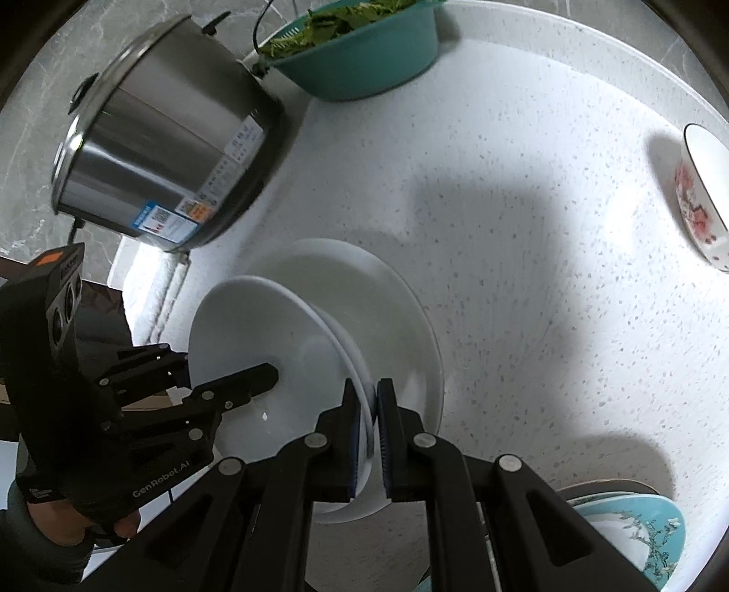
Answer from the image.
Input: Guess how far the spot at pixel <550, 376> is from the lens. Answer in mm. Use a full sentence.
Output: Along the camera's viewing axis, the spot at pixel <550, 376> is 119 mm out.
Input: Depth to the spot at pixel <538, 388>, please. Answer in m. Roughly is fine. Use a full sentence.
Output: From where the picture was taken, the spot at pixel <538, 388> is about 0.12 m away.
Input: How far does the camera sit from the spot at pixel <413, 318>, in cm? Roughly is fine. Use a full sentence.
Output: Relative to the camera, the spot at pixel <413, 318> sits at a depth of 15 cm.
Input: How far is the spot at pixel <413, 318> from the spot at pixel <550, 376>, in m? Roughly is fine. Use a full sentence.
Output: The spot at pixel <413, 318> and the spot at pixel <550, 376> sit about 0.08 m from each other.
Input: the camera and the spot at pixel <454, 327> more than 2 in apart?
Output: yes
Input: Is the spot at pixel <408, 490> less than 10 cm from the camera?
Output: yes
